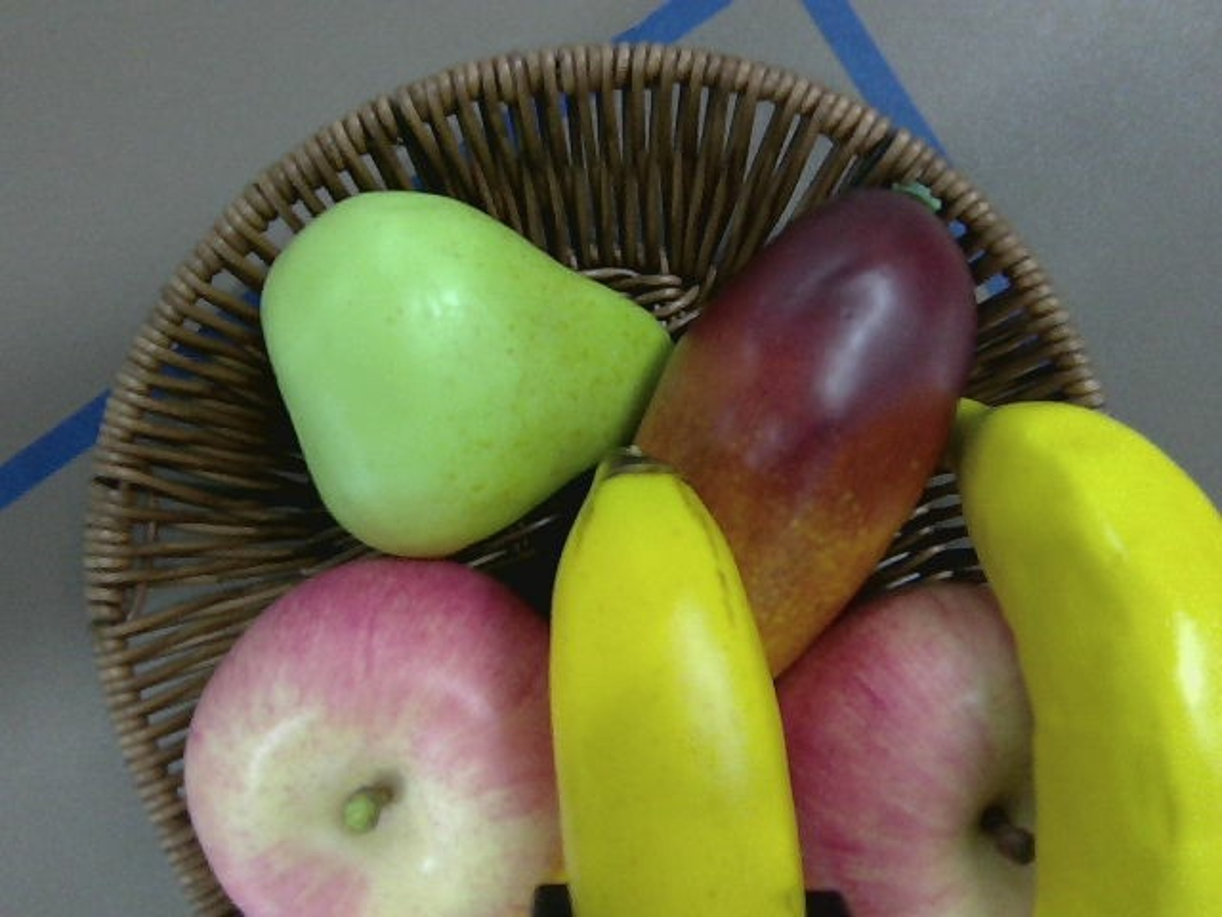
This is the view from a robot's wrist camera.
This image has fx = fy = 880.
Q: so where's the green pear relative to the camera? x, y, z please, in mm, axes x forward, y left, z up.
A: [168, 29, 16]
Q: Provide the 3D position vector of the banana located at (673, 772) in the camera's frame, axes x forward, y left, z up, in mm.
A: [125, -9, -45]
